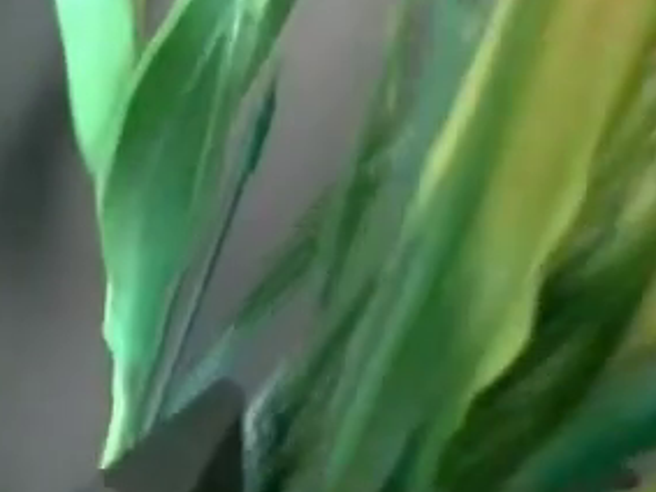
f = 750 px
How much distance separates the camera from point x=216, y=472 in centimeters? Leave out the unit. Answer: 7.9
Would you say point x=26, y=358 sits under 65 centimeters away from the camera? (yes/no) Answer: Yes.
Check: point x=63, y=281 nearer than 70 centimeters to camera? (yes/no) Answer: Yes.
